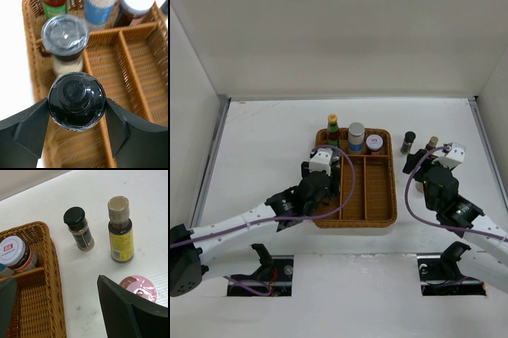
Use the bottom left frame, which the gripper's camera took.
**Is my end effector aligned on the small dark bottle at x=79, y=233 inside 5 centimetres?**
No.

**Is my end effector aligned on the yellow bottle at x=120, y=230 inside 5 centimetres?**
No.

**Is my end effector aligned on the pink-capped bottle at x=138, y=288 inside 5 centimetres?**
No.

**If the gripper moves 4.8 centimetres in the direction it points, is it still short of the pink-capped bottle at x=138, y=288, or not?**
No.

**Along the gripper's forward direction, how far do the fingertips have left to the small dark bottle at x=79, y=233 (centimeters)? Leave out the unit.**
16.7

